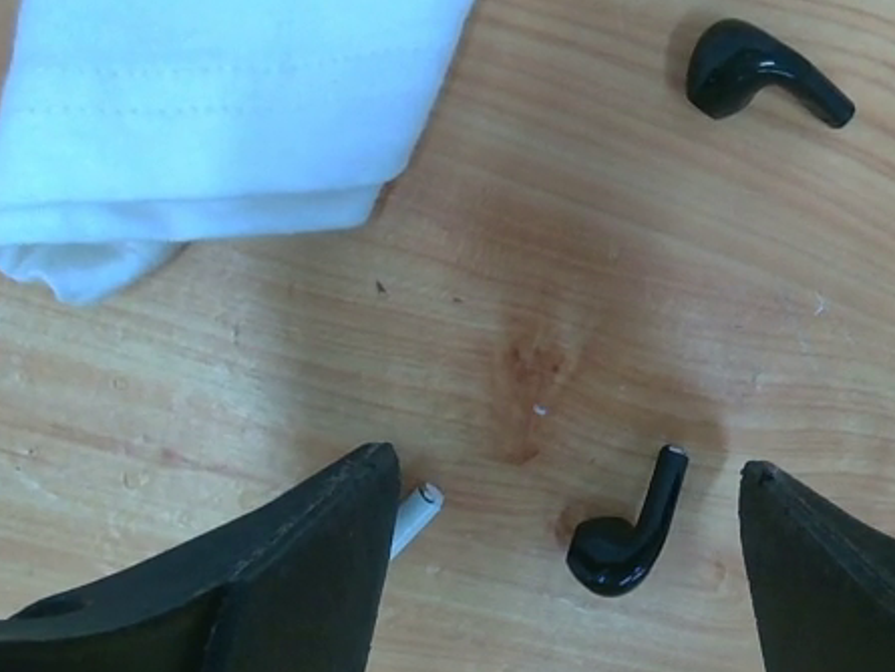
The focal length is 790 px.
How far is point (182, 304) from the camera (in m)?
0.140
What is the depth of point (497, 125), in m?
0.140
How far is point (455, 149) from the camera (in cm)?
14.0
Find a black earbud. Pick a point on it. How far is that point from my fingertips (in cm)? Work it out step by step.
Where the fingertips would meet: pixel (561, 471), depth ≈ 14.9 cm
Black earbud: pixel (614, 556), depth ≈ 15.2 cm
Ahead = object depth − fingertip depth = 15.2 − 14.9 = 0.3 cm
Right of the fingertips ≈ 1.0 cm
Down from the fingertips ≈ 1.7 cm
Total distance = √(ahead² + right² + down²) = √(0.3² + 1.0² + 1.7²) = 2.0 cm
